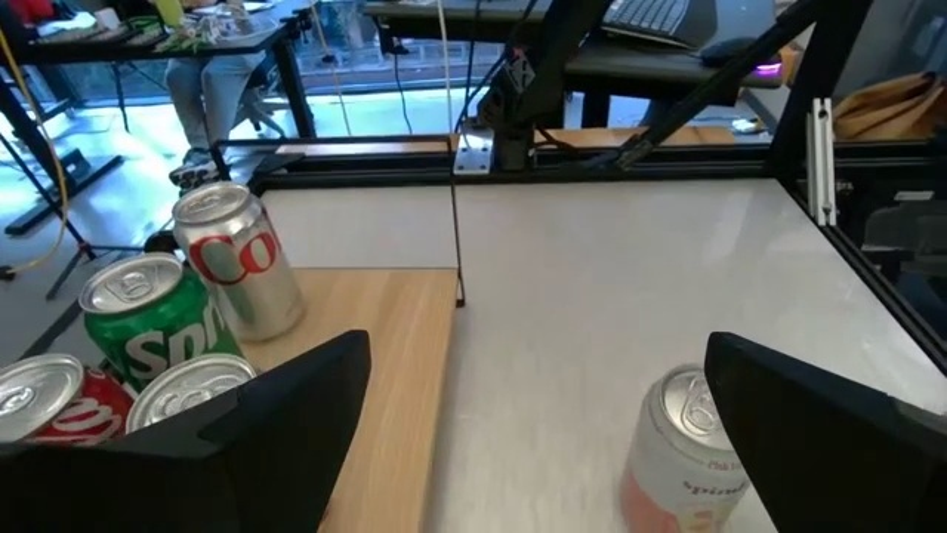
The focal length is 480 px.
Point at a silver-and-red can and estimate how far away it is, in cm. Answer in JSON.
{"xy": [237, 259], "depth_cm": 34.1}
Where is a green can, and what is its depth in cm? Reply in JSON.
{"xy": [148, 319], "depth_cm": 26.1}
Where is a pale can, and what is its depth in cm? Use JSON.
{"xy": [682, 452], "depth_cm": 23.9}
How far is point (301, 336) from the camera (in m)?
0.397
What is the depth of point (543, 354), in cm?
43.0
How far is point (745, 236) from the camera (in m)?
0.546
